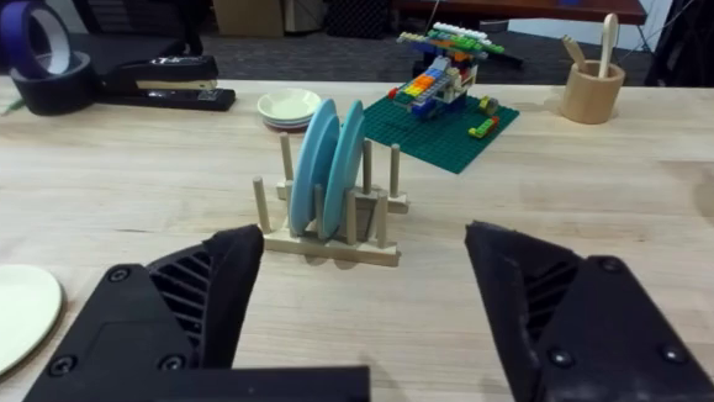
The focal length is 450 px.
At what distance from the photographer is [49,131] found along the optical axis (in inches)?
21.82

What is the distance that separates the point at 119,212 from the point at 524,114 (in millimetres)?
473

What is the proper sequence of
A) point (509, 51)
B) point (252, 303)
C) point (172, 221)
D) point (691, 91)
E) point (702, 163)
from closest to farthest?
1. point (252, 303)
2. point (172, 221)
3. point (702, 163)
4. point (691, 91)
5. point (509, 51)

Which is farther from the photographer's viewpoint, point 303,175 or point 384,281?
point 384,281

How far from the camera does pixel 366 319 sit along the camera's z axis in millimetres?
337

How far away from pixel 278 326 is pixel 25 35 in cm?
47.9

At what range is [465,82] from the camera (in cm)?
53.4

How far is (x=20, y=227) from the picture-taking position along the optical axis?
42.2cm

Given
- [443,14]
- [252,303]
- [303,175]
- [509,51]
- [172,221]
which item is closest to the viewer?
[303,175]

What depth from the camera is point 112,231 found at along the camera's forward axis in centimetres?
41.5

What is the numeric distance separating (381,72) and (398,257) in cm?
248.7

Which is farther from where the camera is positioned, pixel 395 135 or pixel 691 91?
pixel 691 91

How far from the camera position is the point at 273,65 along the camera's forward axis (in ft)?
9.208

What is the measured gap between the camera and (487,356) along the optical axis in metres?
0.311

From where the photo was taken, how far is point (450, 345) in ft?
1.046

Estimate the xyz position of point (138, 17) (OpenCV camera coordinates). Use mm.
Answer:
(-885, -744, 1836)

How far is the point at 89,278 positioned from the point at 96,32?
1.874 meters

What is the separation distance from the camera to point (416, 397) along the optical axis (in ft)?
0.952

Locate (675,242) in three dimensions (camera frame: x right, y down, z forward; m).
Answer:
(0.278, 0.036, 0.391)

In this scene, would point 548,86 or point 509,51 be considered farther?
point 509,51

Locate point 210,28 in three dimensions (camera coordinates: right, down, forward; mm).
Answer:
(-1074, -1262, 3314)

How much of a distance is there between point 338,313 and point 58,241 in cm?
26.7

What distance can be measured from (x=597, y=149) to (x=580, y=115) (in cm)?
6.2
